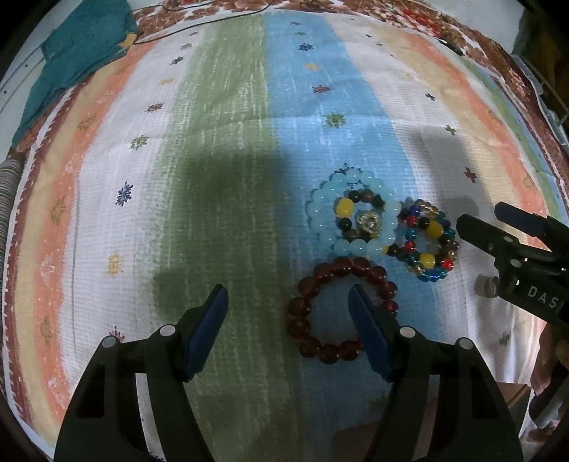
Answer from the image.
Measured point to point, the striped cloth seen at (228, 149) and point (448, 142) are 22.6 cm apart.
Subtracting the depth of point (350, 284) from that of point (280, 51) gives 8.4 cm.
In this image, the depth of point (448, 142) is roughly 17.5 cm.
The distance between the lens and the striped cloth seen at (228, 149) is 16.3 cm.
